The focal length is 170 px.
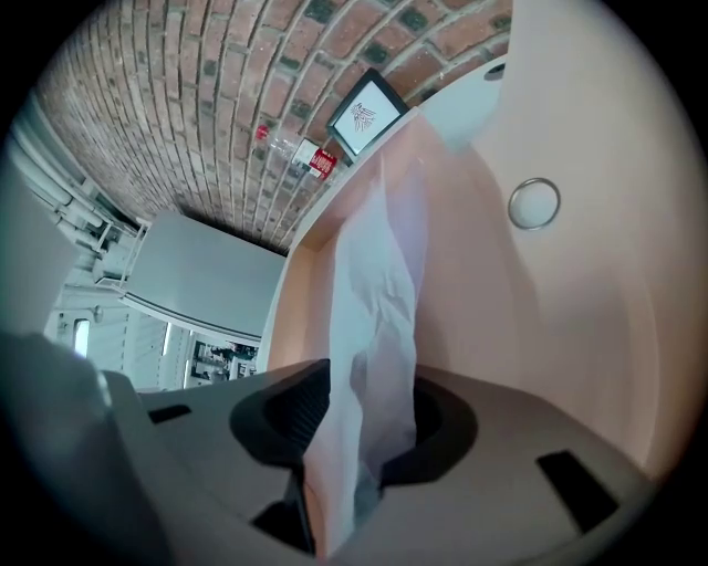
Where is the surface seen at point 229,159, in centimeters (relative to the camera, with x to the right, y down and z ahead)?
(-38.9, -38.0, 38.5)

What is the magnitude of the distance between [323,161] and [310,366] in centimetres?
39.5

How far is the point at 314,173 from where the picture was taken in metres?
0.347

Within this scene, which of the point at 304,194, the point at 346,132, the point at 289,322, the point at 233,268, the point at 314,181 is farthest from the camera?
the point at 233,268

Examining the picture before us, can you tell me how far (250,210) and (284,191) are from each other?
0.887ft

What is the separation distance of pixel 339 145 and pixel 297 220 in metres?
0.420

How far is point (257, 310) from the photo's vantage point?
842 millimetres

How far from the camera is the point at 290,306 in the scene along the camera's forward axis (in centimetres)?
18.7

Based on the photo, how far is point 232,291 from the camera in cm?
77.9

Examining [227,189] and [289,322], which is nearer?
[289,322]

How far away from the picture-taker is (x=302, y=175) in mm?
435

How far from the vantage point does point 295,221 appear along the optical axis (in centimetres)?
69.2

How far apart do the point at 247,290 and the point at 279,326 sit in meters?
0.816

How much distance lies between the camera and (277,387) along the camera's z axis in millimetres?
63

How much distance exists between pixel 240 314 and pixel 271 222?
509mm

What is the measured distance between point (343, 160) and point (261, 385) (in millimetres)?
450

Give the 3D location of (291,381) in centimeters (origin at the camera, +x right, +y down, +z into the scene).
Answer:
(-3.0, 4.8, 7.0)

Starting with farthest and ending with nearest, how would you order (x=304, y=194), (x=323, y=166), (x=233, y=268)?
(x=233, y=268), (x=304, y=194), (x=323, y=166)

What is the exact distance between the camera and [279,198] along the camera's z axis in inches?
21.78

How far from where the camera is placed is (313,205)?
1.847 ft

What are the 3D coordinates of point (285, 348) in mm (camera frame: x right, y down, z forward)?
(-76, 77, 173)

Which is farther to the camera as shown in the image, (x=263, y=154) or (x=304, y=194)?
(x=304, y=194)

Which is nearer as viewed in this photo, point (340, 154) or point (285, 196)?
point (340, 154)
